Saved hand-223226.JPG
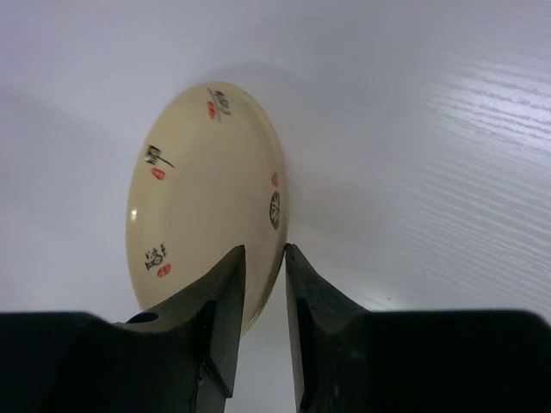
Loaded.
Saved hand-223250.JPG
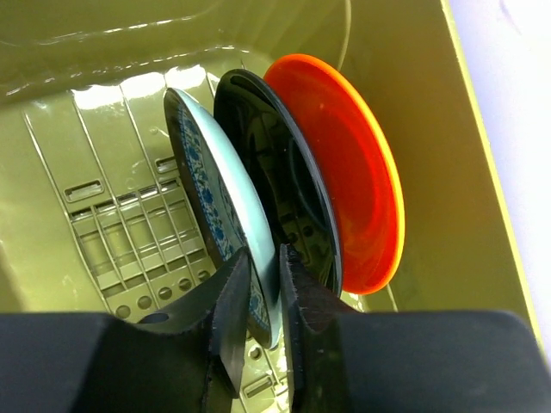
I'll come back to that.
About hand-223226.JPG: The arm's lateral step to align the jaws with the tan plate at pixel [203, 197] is 4.0 centimeters left.
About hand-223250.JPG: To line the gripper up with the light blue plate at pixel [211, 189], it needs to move 3.5 centimeters left.
